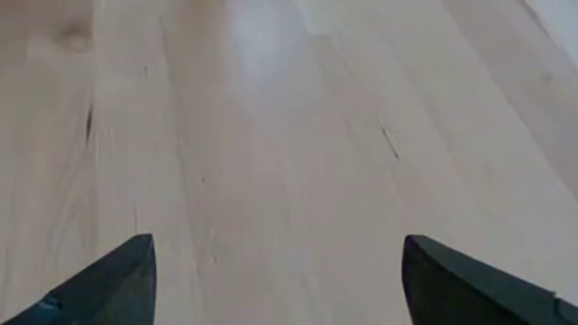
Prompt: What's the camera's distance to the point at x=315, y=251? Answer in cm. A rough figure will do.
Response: 23 cm or so.

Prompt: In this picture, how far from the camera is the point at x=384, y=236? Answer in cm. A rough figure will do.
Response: The camera is 24 cm from the point at x=384, y=236.

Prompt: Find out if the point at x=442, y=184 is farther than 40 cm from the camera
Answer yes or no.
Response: No

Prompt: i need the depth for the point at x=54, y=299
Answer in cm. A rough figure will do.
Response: About 7 cm from the camera.

